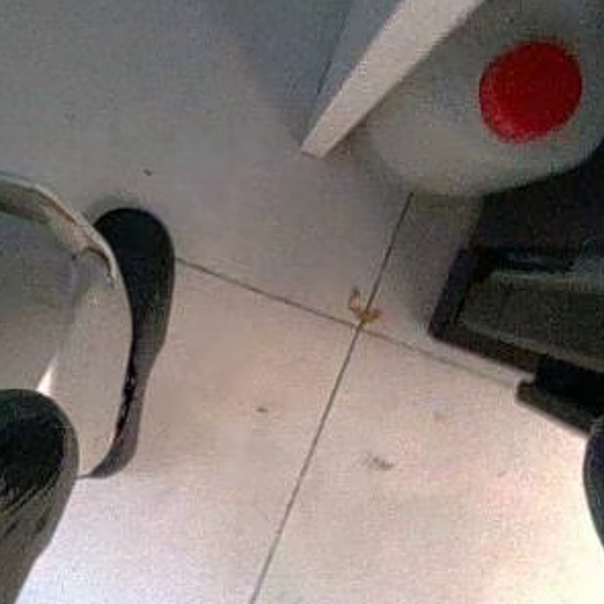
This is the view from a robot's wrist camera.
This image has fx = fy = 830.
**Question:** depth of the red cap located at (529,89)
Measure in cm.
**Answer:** approximately 40.2 centimeters

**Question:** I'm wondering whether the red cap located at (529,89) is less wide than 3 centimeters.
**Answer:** no

